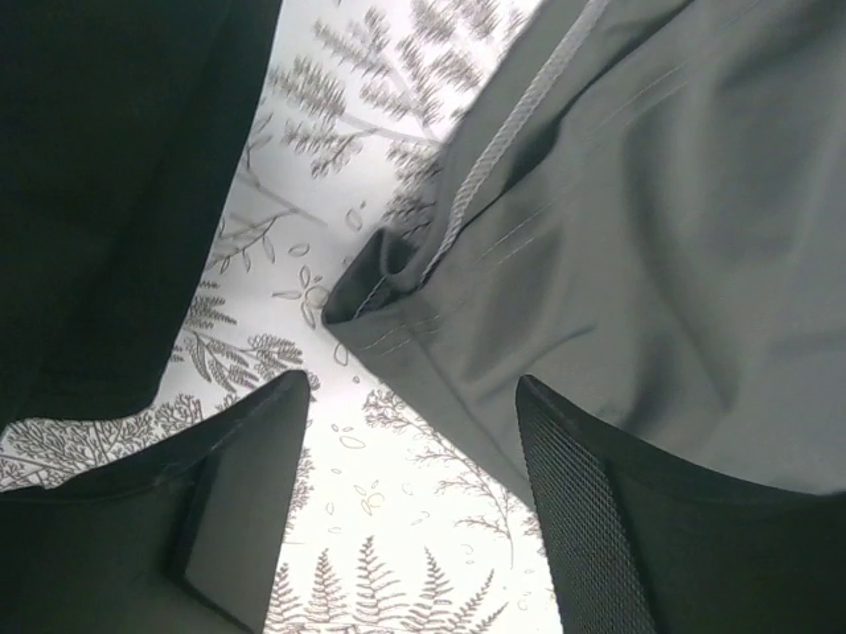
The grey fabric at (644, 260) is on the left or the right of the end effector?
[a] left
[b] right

b

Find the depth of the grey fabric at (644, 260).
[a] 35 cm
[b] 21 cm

b

